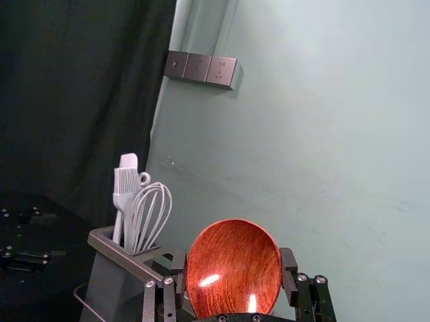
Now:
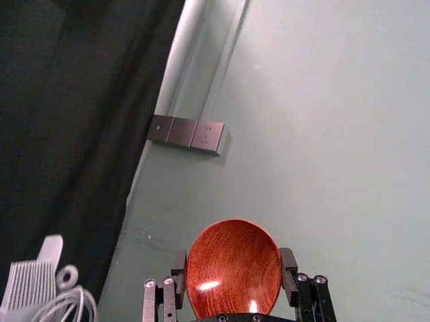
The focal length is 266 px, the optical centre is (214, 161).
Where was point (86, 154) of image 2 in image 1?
[111, 92]
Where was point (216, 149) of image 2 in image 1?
[229, 84]
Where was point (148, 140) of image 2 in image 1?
[165, 76]
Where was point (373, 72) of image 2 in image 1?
[385, 0]
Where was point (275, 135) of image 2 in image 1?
[285, 68]
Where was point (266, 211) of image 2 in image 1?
[275, 139]
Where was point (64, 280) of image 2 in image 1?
[141, 181]
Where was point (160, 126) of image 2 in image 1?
[176, 62]
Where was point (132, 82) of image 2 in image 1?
[146, 18]
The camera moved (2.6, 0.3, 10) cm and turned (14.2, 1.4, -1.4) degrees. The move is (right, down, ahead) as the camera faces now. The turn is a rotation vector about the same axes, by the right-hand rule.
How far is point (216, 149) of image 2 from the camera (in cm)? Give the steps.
In image 1: (229, 84)
Lens distortion: small
Corrected for the turn = (229, 84) rotated by (-14.2, -1.4, 1.4) degrees = (223, 152)
Shift in x = 223 - 216 = 7 px, too small to triangulate
Depth ≈ 75.0 cm
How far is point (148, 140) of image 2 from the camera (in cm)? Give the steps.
In image 1: (165, 76)
Lens distortion: small
Corrected for the turn = (165, 76) rotated by (-14.2, -1.4, 1.4) degrees = (162, 143)
Shift in x = 162 - 148 = 14 px
Pixels from centre = 162 - 214 = -52 px
Depth = (focal length * move right - pixels from centre * move ahead) / shift = (266 * 2.6 - (-52) * 10) / 14 = (691.6 - (-520)) / 14 = 1211.6 / 14 = 86.5 cm
